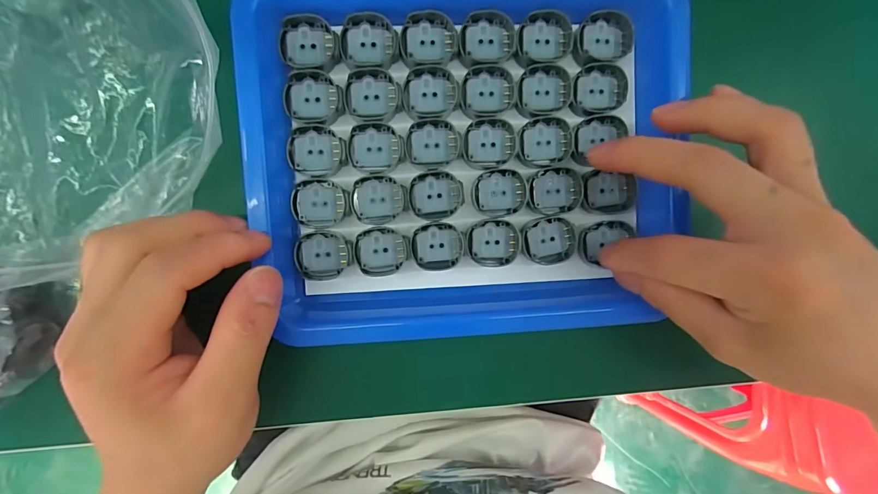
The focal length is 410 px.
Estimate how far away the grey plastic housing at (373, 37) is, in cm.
20.1
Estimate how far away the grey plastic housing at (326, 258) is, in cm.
20.8
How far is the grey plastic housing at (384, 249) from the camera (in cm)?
21.1
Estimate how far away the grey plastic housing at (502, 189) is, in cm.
21.3
